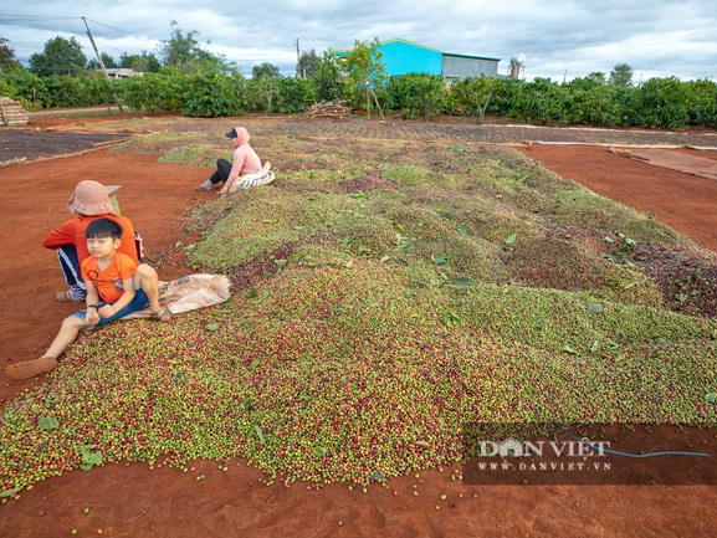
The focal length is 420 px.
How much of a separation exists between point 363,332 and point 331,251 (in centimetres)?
135

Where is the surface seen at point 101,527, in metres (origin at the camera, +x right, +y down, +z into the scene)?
(-1.14, 1.14, 1.88)

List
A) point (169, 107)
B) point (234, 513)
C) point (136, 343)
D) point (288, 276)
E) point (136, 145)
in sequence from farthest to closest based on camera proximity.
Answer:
point (169, 107) → point (136, 145) → point (288, 276) → point (136, 343) → point (234, 513)

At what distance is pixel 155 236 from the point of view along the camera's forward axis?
5069mm

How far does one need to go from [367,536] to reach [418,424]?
653 mm

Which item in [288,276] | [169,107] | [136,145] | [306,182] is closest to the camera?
[288,276]

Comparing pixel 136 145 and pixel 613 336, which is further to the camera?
pixel 136 145

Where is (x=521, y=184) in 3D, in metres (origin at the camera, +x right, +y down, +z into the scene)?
(2.87, -1.49, 7.41)

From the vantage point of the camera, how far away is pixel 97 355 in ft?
9.26

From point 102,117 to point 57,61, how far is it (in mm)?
34391

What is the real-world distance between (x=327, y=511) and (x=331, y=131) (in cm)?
1365

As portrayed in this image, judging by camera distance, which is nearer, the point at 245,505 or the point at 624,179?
the point at 245,505

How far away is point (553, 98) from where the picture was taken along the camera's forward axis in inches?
705

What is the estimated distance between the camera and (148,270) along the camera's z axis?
302cm

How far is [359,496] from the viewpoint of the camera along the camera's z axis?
6.69 ft

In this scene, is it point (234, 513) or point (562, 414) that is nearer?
point (234, 513)

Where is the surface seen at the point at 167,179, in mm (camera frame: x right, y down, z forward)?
(-3440, -1610, 7630)

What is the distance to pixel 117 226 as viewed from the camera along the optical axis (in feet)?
9.26

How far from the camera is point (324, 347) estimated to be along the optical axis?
294 centimetres

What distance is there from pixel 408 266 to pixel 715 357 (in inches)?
92.2

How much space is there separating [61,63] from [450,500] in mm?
56326

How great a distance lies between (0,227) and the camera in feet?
17.4

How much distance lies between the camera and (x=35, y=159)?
30.1ft
